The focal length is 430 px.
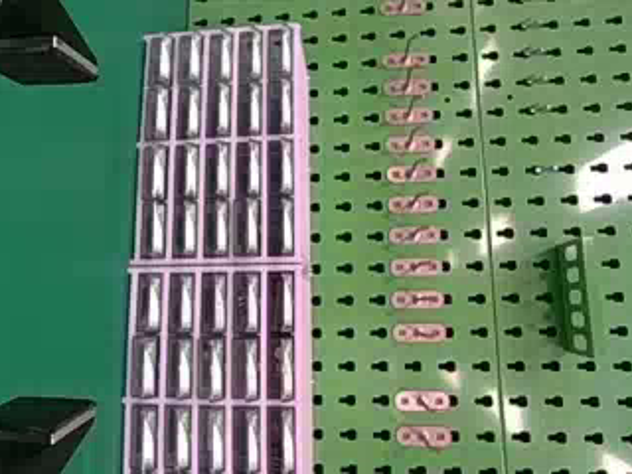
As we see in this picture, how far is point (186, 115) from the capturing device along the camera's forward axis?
0.57m

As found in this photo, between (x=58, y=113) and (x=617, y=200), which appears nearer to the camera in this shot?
(x=58, y=113)

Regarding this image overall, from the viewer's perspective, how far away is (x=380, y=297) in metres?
0.68

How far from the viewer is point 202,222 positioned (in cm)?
54.3

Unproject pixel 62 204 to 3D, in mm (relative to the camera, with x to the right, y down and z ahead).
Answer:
(-255, -33, 419)

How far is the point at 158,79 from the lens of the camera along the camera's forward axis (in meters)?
0.57

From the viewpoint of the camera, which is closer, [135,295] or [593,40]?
[135,295]

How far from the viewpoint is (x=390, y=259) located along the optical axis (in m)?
0.67

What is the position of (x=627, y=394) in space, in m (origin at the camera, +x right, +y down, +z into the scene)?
(0.444, 0.225, 0.613)

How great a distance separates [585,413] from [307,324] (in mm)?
421

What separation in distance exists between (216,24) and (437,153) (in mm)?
453

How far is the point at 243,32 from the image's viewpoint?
1.917 feet

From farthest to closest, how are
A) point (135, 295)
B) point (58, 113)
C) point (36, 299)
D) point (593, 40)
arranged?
1. point (593, 40)
2. point (135, 295)
3. point (58, 113)
4. point (36, 299)

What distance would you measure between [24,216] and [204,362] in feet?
0.85

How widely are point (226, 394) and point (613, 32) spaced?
2.662 ft

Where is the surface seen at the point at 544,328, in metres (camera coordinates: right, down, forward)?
(0.338, 0.137, 0.637)

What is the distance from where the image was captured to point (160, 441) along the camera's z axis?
1.638ft

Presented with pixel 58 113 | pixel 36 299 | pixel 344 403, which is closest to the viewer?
pixel 36 299

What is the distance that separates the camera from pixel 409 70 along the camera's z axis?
0.72 meters

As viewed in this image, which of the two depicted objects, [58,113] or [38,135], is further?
[58,113]

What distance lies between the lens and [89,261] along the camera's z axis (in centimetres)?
46.0

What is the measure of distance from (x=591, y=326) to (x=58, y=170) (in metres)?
0.66
